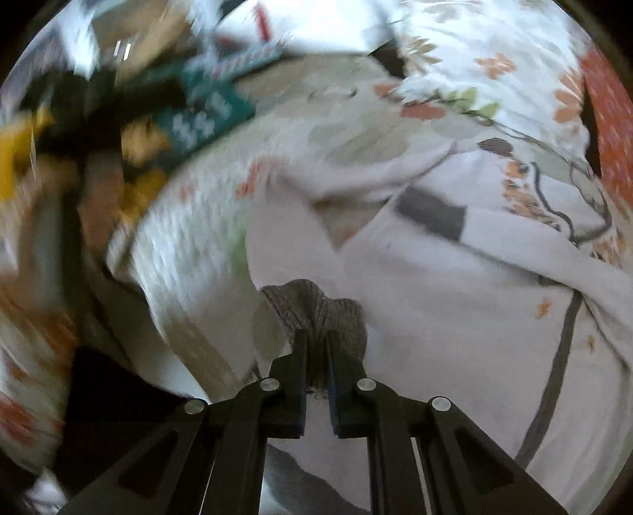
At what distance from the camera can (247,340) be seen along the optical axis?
0.190 meters

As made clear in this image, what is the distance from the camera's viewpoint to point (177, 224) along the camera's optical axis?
288mm

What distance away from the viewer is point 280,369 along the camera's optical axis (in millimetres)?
88

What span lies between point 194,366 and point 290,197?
0.623ft

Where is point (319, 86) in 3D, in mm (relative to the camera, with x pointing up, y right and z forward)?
(441, 16, 455)

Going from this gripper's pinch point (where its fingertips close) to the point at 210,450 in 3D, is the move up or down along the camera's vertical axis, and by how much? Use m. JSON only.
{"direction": "down", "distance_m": 0.019}

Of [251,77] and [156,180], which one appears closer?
[156,180]

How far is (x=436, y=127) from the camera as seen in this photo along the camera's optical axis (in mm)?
301

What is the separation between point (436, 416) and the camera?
58 mm

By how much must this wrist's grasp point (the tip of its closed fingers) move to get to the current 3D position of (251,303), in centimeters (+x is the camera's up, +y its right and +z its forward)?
(1.0, -5.4, 7.5)

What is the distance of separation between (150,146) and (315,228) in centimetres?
37.5

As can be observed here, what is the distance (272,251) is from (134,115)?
0.183 metres

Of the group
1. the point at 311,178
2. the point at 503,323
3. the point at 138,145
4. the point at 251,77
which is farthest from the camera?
the point at 251,77

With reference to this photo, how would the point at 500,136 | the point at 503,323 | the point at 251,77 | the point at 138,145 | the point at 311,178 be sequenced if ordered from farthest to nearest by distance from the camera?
the point at 251,77, the point at 138,145, the point at 500,136, the point at 311,178, the point at 503,323

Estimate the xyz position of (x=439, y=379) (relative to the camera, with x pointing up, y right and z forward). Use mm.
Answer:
(-70, 84, 133)

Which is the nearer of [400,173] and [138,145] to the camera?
[400,173]

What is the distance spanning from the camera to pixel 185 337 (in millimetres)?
214

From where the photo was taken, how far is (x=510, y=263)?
6.28 inches

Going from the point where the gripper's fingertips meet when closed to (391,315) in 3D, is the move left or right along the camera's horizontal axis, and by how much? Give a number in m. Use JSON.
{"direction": "right", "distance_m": 0.054}

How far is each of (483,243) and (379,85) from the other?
18.25 inches

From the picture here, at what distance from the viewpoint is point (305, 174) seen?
0.750 feet

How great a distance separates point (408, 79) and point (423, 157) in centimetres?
27.5

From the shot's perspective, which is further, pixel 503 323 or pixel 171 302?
pixel 171 302

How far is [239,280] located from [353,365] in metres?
0.158

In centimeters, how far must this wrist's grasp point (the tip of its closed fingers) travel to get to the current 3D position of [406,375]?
6.6

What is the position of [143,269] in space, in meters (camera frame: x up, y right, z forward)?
(0.004, -0.232, 0.276)

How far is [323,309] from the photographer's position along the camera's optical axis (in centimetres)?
14.5
